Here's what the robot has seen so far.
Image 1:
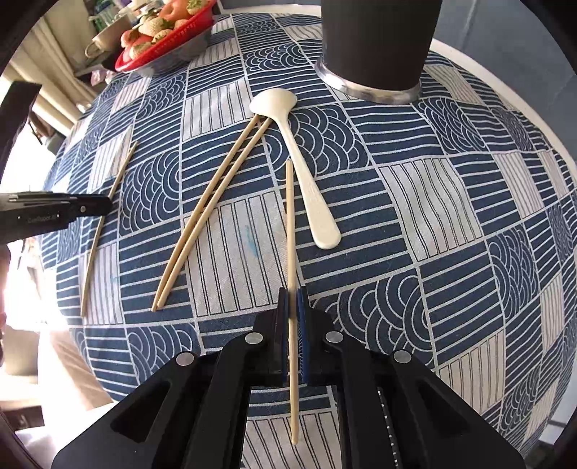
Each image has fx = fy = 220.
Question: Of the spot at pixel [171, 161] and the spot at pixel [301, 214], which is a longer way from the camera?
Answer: The spot at pixel [171, 161] is the farther one.

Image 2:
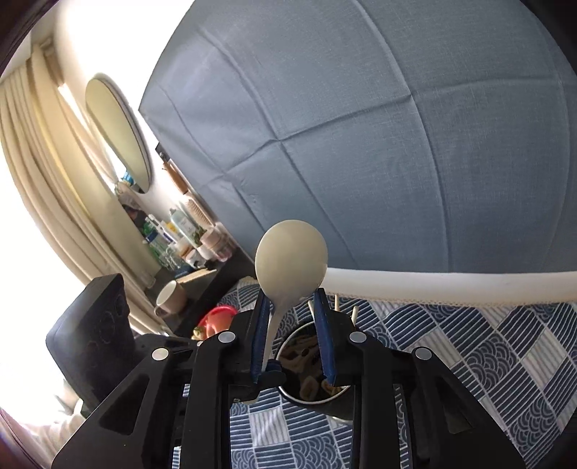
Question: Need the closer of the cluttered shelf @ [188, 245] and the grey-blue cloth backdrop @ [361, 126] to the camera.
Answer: Pretty sure it's the grey-blue cloth backdrop.

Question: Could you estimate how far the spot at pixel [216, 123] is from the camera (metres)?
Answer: It's roughly 0.358 meters from the lens.

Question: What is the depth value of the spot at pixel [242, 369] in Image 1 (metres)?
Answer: About 0.062 meters from the camera.

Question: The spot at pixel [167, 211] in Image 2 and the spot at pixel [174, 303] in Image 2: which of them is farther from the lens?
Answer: The spot at pixel [167, 211] in Image 2 is the more distant one.

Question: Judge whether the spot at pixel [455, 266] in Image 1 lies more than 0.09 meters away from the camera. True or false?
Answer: true

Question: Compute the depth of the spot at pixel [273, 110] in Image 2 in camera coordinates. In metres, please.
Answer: It's roughly 0.283 meters from the lens.

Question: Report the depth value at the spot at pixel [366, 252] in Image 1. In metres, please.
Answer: Close to 0.131 meters.

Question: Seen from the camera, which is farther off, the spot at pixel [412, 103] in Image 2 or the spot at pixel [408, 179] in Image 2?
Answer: The more distant is the spot at pixel [408, 179] in Image 2.

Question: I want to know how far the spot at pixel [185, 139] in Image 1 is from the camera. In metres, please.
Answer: It's roughly 0.173 meters from the lens.

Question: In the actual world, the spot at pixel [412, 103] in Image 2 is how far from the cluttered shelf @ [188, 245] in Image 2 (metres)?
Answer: ~0.858 meters

